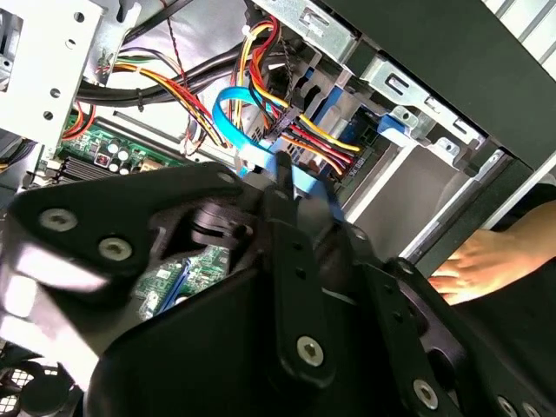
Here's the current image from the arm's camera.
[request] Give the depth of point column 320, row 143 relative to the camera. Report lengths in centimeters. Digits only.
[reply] 17.0
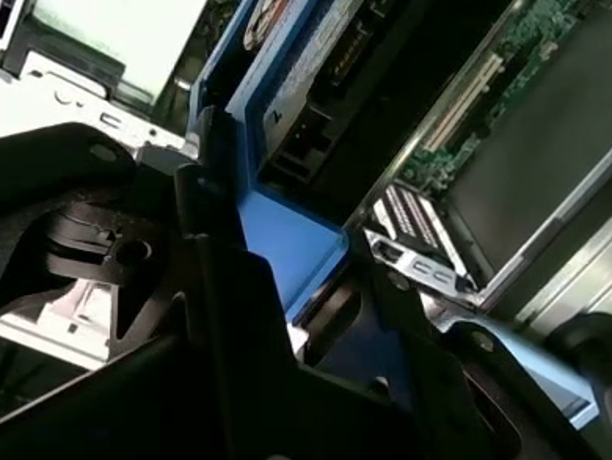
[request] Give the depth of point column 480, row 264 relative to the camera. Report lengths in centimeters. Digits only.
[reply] 44.3
